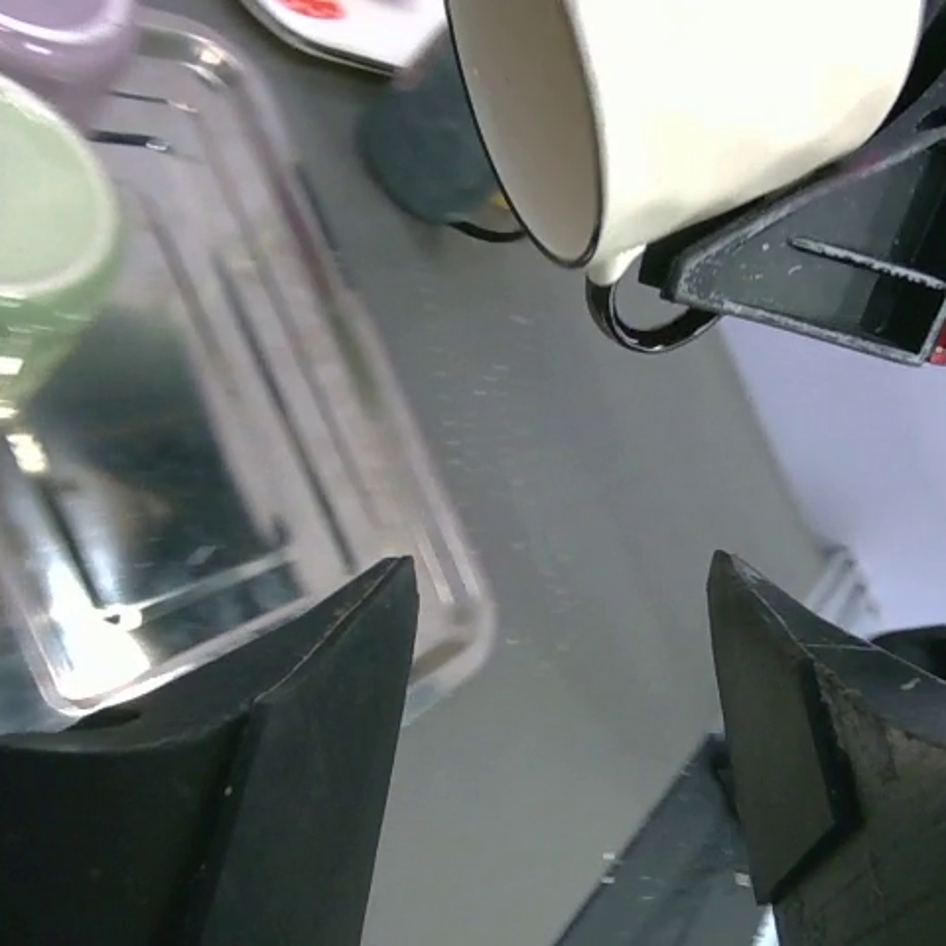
Prompt: Does the end effector need a leftward or rightward shift to align with the green mug at (16, 205)? Format: JSON
Response: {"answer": "left"}

Prompt: Sideways distance, fingertips to the purple mug at (64, 48) in millimetres? Format: JSON Use signs: + is right.
Response: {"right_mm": -151}

Prompt: On which side, left or right, of the fingers is the cream ceramic mug at (637, 119)? Format: JSON
Response: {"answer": "right"}

Prompt: Along the gripper's pointing direction, how far is the fingertip plane from the cream ceramic mug at (637, 119) in millimetres? Format: JSON
Response: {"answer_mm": 66}

Prompt: Along the gripper's forward direction, how far do the fingertips have left to the green mug at (16, 205) in millimetres? Format: JSON
Response: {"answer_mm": 101}

